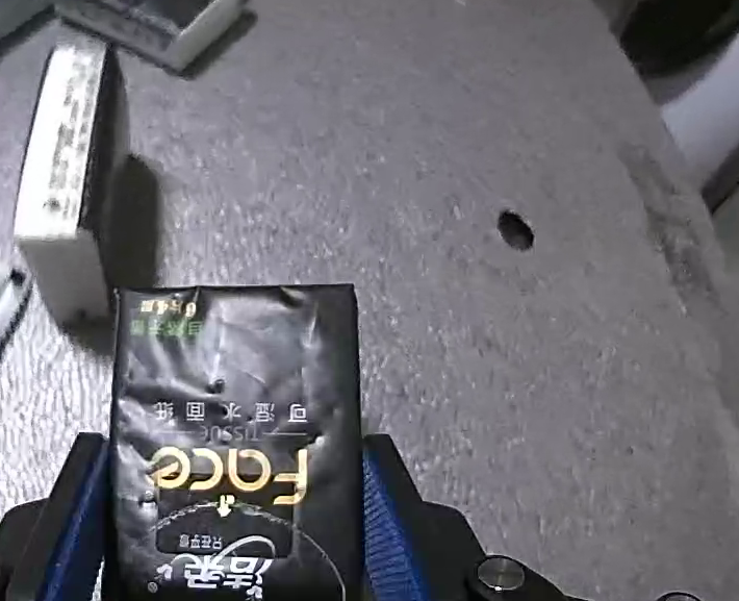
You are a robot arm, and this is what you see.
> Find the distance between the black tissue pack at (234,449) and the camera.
0.111 m.
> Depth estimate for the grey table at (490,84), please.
0.245 m.
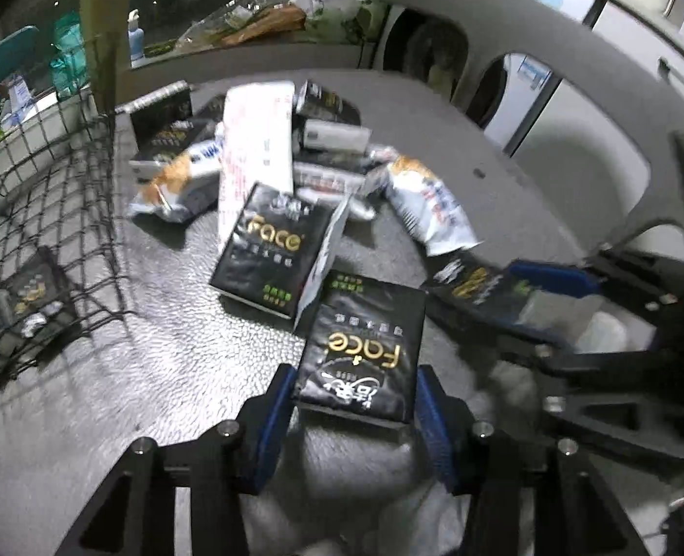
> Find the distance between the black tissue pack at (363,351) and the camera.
0.113 m.
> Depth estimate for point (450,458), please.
0.064 m.
